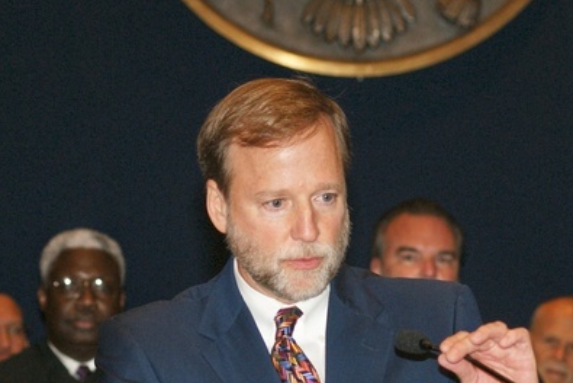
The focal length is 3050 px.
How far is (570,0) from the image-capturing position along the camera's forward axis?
15474mm

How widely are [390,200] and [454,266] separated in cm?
370

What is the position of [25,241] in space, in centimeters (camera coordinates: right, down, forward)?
(-132, 25, 1538)

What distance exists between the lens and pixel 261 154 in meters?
5.19

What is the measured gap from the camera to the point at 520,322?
1535 centimetres

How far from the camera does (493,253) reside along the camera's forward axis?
15549 millimetres

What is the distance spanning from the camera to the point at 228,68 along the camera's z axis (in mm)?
15530

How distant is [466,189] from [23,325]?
8.05 ft

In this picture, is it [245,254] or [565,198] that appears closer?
[245,254]

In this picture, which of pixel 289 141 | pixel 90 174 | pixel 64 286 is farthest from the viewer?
pixel 90 174

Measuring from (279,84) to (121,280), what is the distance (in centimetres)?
796

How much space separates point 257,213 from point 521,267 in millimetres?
10392

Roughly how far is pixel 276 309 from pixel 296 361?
0.50ft

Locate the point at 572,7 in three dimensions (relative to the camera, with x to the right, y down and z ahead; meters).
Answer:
(1.45, -0.93, 15.47)

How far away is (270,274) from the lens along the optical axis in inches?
206

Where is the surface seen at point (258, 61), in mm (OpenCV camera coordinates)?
(-140, -661, 15532)

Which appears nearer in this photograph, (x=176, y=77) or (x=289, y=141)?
(x=289, y=141)

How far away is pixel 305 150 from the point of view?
16.9 ft

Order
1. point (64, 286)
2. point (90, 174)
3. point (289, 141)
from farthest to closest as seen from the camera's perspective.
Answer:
point (90, 174), point (64, 286), point (289, 141)

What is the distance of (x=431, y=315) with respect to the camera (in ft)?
17.8

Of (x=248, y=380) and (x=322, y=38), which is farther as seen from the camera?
(x=322, y=38)

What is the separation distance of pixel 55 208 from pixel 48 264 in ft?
6.60

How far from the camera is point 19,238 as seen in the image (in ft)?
50.5
